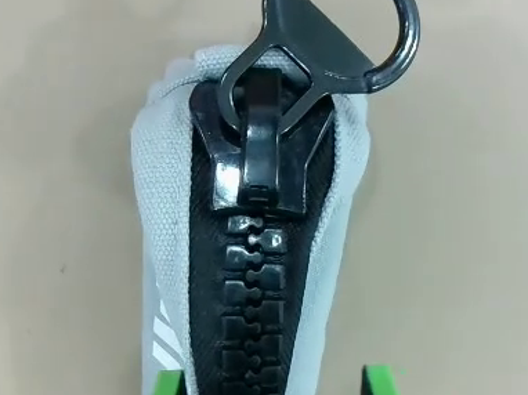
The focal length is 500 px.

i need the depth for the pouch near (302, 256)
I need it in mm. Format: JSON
{"result_mm": 112}
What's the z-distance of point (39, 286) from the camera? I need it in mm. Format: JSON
{"result_mm": 203}
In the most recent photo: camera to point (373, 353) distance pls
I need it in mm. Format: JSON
{"result_mm": 223}
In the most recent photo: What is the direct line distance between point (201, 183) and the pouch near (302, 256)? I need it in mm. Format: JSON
{"result_mm": 28}
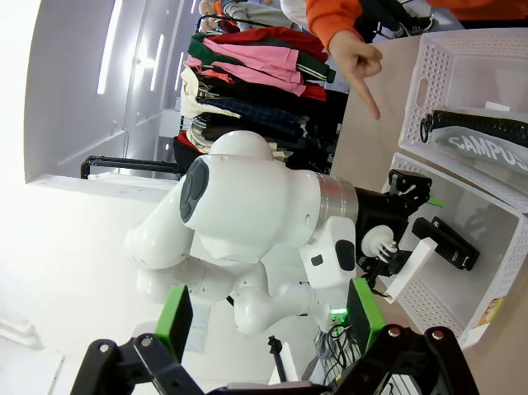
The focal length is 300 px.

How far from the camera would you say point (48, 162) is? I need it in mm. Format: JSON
{"result_mm": 2044}
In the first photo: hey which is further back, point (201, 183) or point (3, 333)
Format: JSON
{"result": "point (3, 333)"}
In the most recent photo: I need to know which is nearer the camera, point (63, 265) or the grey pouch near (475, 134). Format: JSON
{"result": "grey pouch near (475, 134)"}
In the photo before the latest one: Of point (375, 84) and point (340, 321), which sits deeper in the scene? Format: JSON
{"result": "point (340, 321)"}
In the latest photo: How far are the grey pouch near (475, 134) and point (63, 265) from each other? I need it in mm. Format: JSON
{"result_mm": 2376}
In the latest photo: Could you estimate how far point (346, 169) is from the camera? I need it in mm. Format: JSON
{"result_mm": 842}
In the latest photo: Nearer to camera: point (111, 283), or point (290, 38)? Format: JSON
{"result": "point (290, 38)"}
